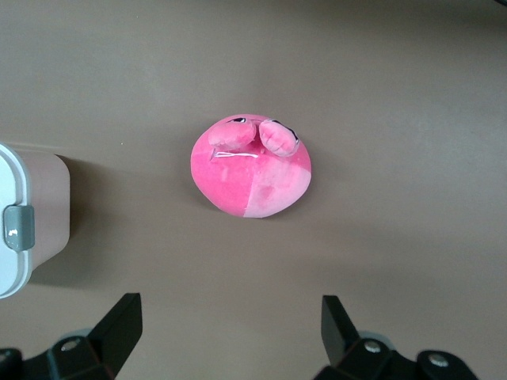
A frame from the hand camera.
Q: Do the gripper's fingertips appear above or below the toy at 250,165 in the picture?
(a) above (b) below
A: (b)
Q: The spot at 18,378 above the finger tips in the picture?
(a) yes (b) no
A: (b)
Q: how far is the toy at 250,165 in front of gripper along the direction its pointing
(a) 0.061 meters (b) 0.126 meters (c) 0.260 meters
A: (c)
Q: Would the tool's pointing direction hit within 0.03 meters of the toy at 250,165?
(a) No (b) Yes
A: (a)
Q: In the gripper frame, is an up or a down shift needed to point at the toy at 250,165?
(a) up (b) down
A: (a)
